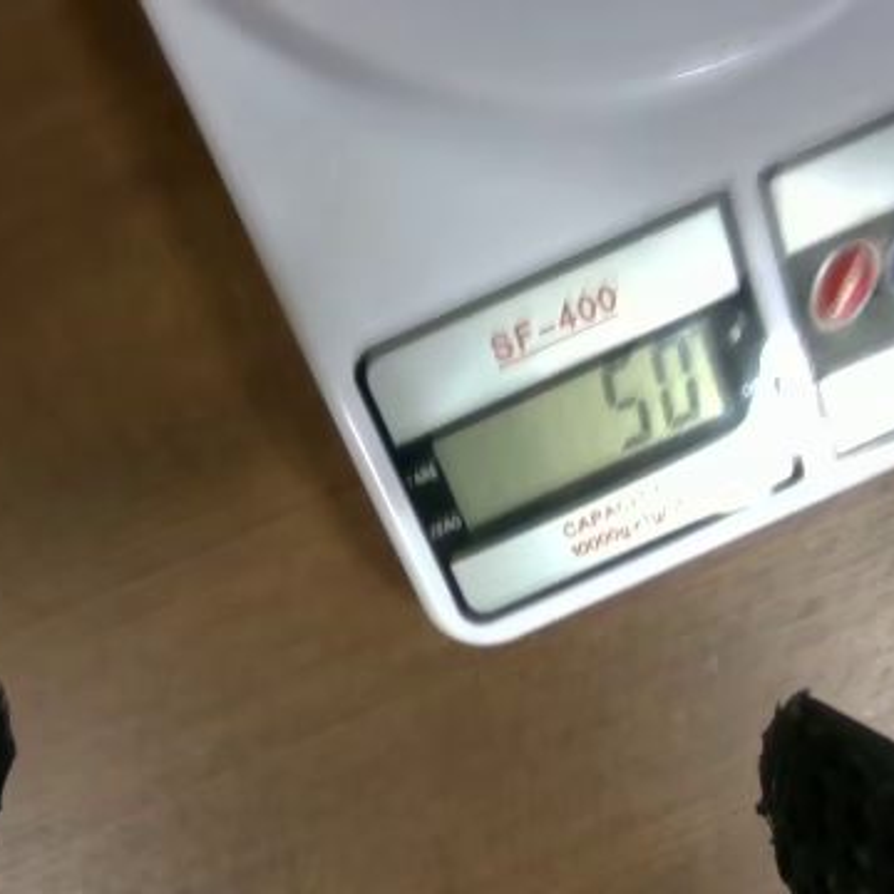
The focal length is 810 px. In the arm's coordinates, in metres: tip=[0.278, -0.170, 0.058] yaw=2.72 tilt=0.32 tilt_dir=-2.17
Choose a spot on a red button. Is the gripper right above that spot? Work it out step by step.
Red button: pixel (850, 274)
Spot straight below the gripper: (377, 566)
Error right in the image ≈ 0.083 m
Error up in the image ≈ 0.058 m
Image right, in the arm's axes = (cos(yaw), sin(yaw)) = (cos(2.72), sin(2.72)) = (-0.912, 0.409)
Image up, in the arm's axes = (-sin(yaw), cos(yaw)) = (-0.409, -0.912)
Move = error right · image right + error up · image up = 0.083 · (-0.912, 0.409) + 0.058 · (-0.409, -0.912) = (-0.099, -0.019) m
New position = tip + move = (0.278, -0.170) + (-0.099, -0.019) = (0.179, -0.189) m
Length of the move = √((-0.099)² + (-0.019)²) = 0.101 m
Lined up (within 0.02 m)? 0.101 ≥ 0.02, so no
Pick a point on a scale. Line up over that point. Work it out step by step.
Scale: pixel (694, 247)
Spot straight below the gripper: (377, 566)
Error right in the image ≈ 0.054 m
Error up in the image ≈ 0.061 m
Image right, in the arm's axes = (cos(yaw), sin(yaw)) = (cos(2.72), sin(2.72)) = (-0.912, 0.409)
Image up, in the arm's axes = (-sin(yaw), cos(yaw)) = (-0.409, -0.912)
Move = error right · image right + error up · image up = 0.054 · (-0.912, 0.409) + 0.061 · (-0.409, -0.912) = (-0.074, -0.034) m
New position = tip + move = (0.278, -0.170) + (-0.074, -0.034) = (0.204, -0.204) m
Length of the move = √((-0.074)² + (-0.034)²) = 0.081 m
Lined up to begin with (within 0.02 m)? 0.081 ≥ 0.02, so no
